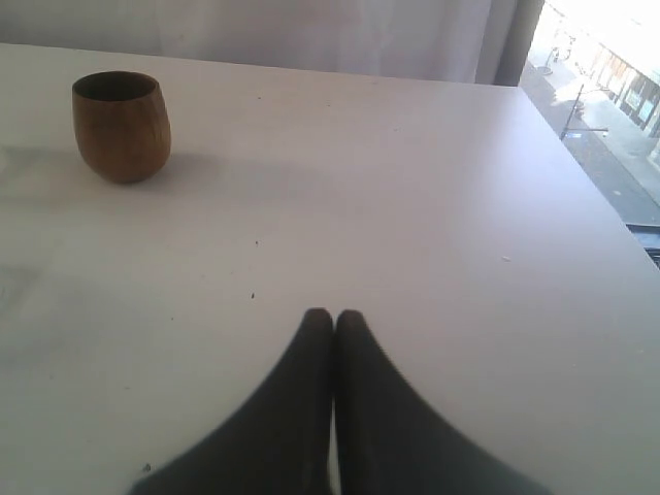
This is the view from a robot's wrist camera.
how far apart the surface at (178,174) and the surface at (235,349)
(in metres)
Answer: 0.213 metres
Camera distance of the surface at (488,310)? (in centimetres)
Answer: 35.0 centimetres
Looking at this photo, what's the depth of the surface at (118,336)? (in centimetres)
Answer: 31.0 centimetres
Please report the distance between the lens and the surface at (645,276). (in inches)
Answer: 15.5 inches
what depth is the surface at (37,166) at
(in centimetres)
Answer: 45.8 centimetres
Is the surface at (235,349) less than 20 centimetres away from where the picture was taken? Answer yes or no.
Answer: no
